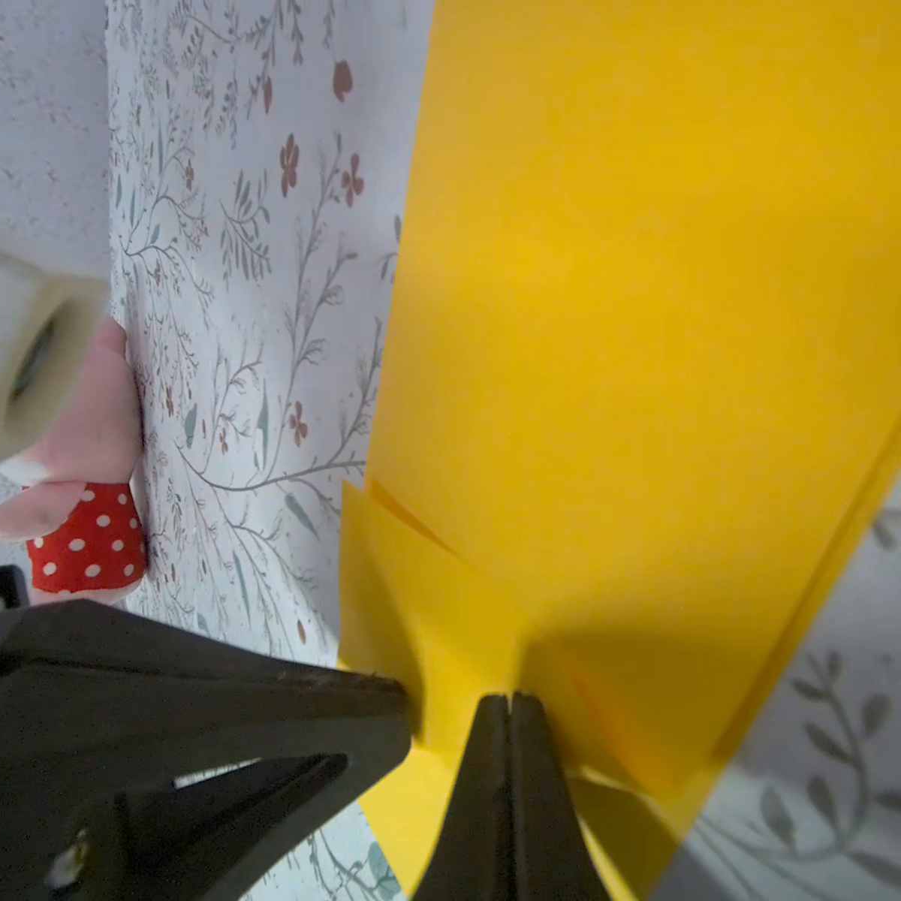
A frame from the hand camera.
The plush toy seen at (73,517) is fixed in place; which horizontal direction should the yellow paper seen at (729,204) be shifted to reach it?
=> left
The yellow paper seen at (729,204) is staying where it is; to get the plush toy seen at (73,517) there, must it go farther from the camera or closer to it?
=> closer
The yellow paper seen at (729,204) doesn't move. Which direction in the frame, up or down, does the plush toy seen at (73,517) have to travel to reach it?
=> up
